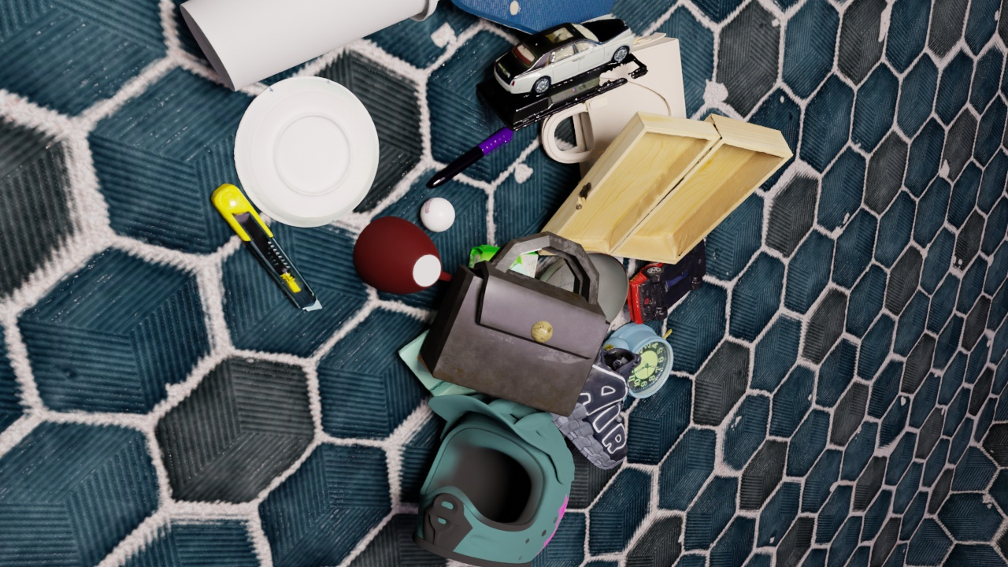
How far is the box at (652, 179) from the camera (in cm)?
94.8
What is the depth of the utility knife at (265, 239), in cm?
75.0
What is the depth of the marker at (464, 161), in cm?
87.2
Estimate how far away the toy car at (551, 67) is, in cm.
83.6
